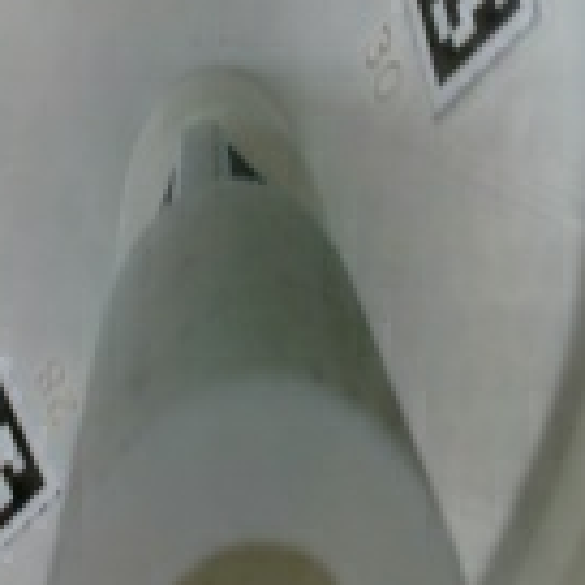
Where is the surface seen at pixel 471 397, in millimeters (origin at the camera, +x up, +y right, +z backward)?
(-15, 44, -173)

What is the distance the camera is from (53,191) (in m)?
0.146

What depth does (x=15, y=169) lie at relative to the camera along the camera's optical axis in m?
0.144

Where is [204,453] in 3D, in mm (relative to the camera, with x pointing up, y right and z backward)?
(-8, -8, -59)

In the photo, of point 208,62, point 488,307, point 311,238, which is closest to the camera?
point 311,238

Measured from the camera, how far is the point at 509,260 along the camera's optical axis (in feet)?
0.551

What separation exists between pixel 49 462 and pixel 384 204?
8.6 cm

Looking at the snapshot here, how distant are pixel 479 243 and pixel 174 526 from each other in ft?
0.394

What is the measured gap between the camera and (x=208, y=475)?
0.060 metres

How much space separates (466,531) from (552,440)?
0.080 ft

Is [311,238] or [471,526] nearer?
[311,238]

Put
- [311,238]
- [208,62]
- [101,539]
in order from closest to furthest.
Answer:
[101,539] < [311,238] < [208,62]

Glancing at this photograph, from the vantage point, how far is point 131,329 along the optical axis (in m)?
0.076

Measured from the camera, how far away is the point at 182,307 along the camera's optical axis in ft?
0.231

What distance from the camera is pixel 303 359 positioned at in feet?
0.205

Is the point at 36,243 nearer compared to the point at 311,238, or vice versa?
the point at 311,238

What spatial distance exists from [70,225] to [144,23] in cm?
3.0

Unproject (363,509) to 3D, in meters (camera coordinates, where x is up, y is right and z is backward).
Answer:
(-0.011, 0.006, -0.061)

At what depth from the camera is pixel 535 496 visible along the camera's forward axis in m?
0.179

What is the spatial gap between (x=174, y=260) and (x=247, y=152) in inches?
1.76

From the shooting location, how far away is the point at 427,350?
0.554 feet

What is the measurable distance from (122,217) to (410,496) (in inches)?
4.00
